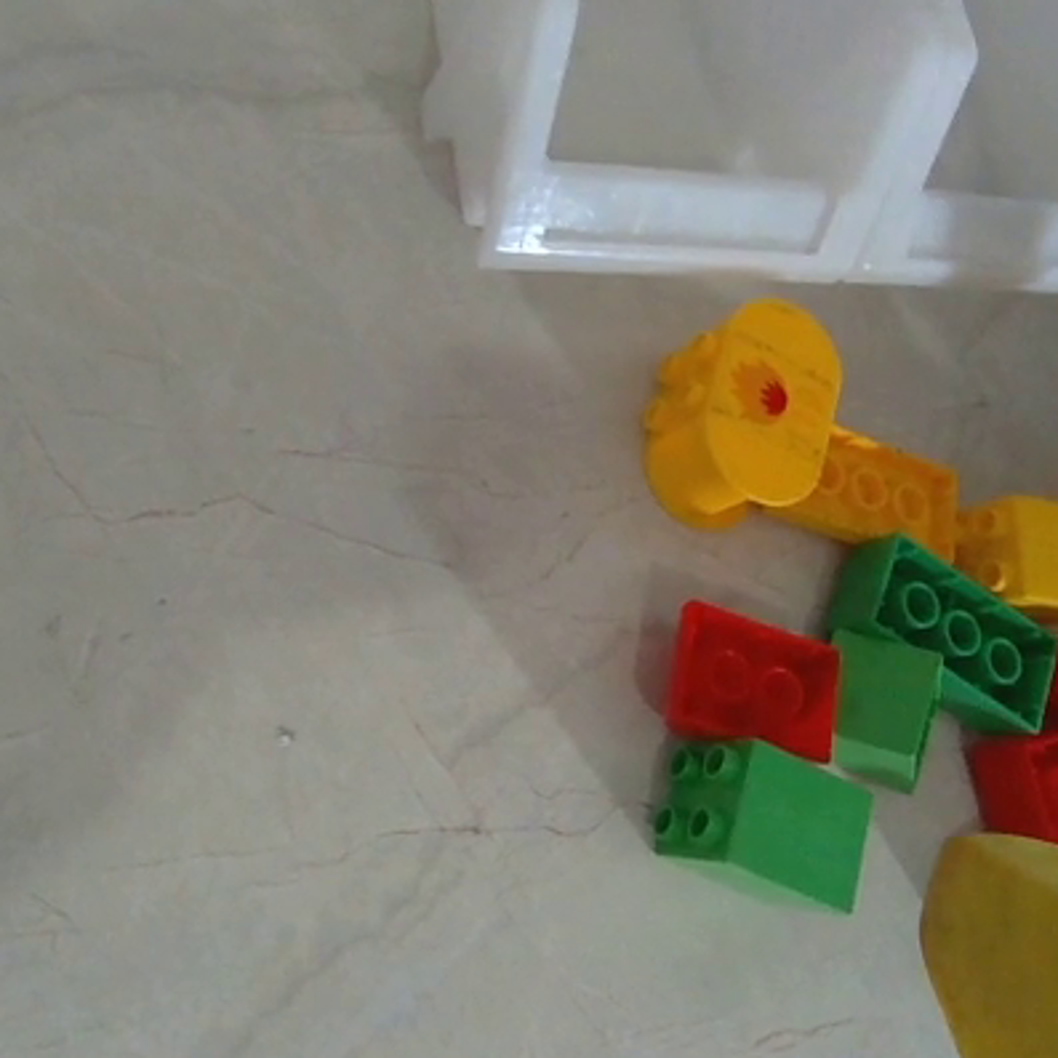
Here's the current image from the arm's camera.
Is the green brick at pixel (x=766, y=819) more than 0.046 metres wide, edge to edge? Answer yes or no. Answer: no
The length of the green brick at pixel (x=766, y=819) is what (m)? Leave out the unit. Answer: 0.050
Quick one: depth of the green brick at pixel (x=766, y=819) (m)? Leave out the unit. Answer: 0.254
